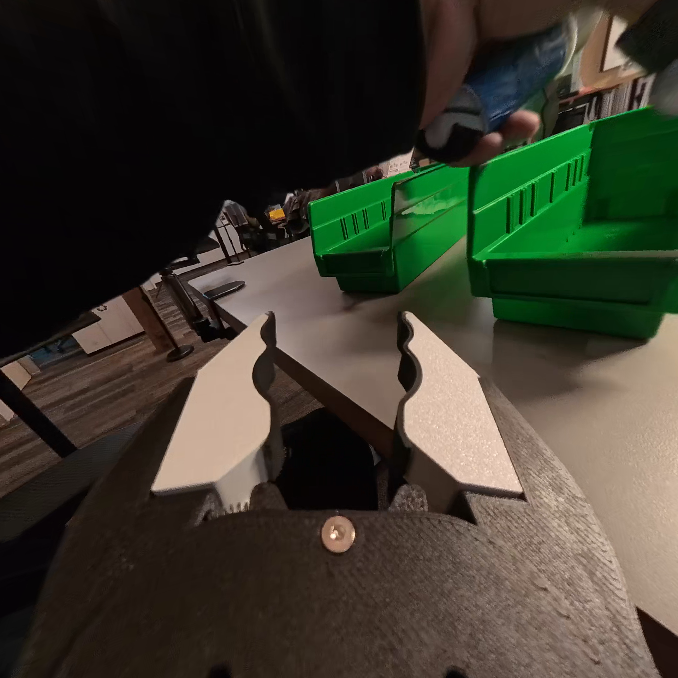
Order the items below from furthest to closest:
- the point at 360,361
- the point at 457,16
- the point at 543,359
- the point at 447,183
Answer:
the point at 447,183, the point at 360,361, the point at 543,359, the point at 457,16

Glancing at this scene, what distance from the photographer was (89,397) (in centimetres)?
233.3

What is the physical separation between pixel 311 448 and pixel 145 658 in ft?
0.67

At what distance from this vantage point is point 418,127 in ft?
0.45

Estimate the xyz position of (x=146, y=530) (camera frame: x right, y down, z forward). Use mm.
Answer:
(-37, 36, 54)

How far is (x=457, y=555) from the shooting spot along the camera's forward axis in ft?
0.16

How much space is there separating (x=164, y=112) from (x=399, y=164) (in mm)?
3367

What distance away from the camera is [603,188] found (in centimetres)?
31.5

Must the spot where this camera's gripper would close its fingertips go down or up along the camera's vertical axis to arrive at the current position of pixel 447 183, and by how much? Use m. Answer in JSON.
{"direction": "up", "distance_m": 0.164}

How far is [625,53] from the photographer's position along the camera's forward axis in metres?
0.12

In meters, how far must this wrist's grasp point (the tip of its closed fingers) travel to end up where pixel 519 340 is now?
0.12

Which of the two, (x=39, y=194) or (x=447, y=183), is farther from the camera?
(x=447, y=183)

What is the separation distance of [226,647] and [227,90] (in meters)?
0.15

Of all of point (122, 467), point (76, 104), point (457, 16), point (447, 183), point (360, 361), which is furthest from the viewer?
point (447, 183)

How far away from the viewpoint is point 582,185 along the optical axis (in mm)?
299

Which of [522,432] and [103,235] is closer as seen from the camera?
[522,432]

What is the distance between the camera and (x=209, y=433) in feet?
0.24

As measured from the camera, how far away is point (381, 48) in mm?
105

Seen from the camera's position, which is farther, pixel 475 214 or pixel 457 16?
pixel 475 214

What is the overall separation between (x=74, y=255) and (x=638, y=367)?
0.865 ft

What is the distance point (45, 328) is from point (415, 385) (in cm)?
18.7

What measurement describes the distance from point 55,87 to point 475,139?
176mm

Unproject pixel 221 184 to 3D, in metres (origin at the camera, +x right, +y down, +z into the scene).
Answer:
(-0.052, -0.069, 0.127)

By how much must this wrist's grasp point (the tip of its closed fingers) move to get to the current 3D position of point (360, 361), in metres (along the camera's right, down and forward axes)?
(0.017, 0.031, 0.052)

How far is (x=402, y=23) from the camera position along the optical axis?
0.10 meters

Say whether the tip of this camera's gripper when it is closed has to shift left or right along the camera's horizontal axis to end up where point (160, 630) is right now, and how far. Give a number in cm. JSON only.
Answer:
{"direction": "left", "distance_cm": 2.4}

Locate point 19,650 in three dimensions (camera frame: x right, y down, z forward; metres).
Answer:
(-0.189, 0.184, 0.168)
